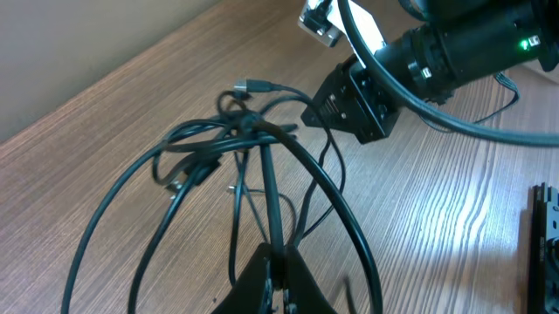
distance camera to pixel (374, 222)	43cm
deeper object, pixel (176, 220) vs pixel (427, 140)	pixel (427, 140)
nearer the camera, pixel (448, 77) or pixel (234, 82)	pixel (448, 77)
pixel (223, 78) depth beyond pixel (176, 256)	15cm
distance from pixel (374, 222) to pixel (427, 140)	22cm
